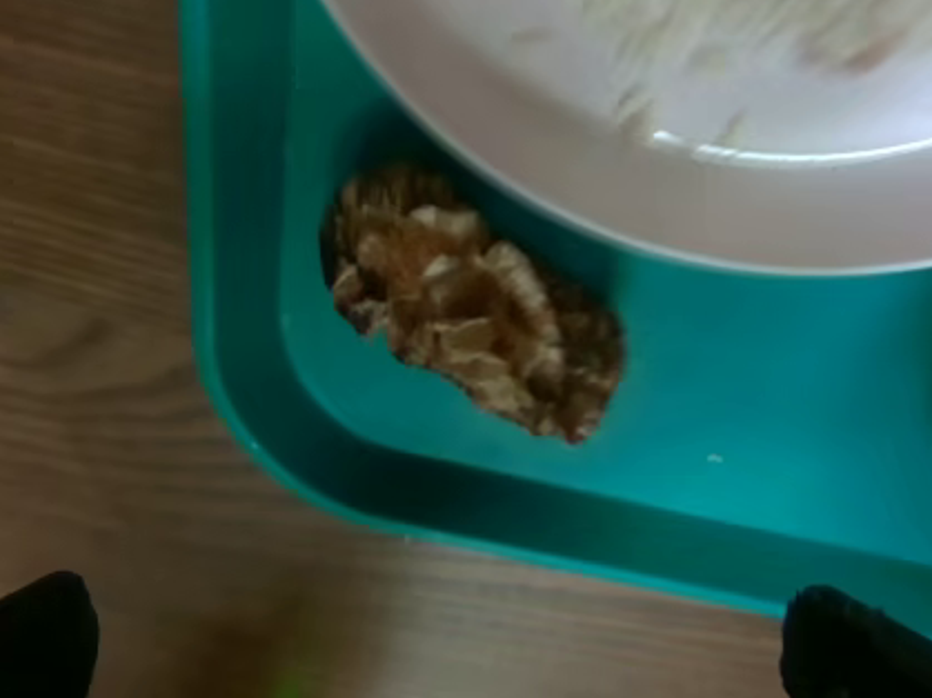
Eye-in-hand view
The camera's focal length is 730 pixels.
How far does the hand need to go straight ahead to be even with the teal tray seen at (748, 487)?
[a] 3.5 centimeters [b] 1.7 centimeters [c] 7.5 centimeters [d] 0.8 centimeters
[c]
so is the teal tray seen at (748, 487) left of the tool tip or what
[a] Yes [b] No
[b]
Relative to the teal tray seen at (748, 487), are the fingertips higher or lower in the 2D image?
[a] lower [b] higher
[a]
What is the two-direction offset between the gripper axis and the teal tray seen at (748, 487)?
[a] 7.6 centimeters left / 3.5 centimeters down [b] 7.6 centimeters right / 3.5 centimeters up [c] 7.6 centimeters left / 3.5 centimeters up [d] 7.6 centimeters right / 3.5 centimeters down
[d]
